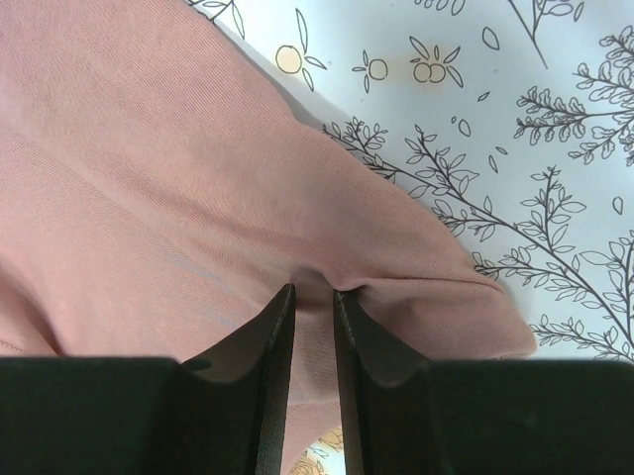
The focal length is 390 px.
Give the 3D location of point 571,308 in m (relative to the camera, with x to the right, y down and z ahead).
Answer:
(0.086, 0.023, 0.131)

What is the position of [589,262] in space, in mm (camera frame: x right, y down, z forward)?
(86, 7, 122)

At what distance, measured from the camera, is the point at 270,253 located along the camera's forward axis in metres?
0.147

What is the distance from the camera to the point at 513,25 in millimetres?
100

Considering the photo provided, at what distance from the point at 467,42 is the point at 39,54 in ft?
0.464

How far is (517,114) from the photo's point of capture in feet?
0.357

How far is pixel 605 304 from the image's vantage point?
0.127m

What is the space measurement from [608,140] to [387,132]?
2.38 inches

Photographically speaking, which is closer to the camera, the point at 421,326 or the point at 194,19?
the point at 194,19

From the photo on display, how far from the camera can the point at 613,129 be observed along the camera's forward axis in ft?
0.342

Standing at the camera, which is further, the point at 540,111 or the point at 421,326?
the point at 421,326

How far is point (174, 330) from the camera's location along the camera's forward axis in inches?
7.32

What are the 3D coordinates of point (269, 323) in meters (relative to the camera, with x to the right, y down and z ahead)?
(-0.013, 0.022, 0.103)

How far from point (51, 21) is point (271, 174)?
0.090 meters

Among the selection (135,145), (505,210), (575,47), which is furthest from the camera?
(135,145)

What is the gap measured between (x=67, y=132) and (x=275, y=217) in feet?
0.286

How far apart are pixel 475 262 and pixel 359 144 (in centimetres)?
5.6

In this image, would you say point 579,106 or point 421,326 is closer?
point 579,106

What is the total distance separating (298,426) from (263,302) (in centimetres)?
7.7

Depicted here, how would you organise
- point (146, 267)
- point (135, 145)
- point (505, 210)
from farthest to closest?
point (146, 267), point (135, 145), point (505, 210)

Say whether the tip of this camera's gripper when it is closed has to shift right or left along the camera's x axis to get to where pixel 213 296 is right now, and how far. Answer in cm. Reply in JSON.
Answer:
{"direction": "left", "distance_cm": 4.4}

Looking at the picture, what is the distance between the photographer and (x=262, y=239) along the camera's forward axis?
0.479 feet

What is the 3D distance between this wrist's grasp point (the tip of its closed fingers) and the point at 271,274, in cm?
1.9

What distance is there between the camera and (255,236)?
0.146 m

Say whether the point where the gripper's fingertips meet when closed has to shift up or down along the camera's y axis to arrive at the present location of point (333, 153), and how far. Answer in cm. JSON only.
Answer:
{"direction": "up", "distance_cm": 4.7}

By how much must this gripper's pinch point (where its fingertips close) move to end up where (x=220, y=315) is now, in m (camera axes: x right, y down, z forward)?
(-0.042, 0.014, 0.025)

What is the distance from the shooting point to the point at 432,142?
0.119 meters
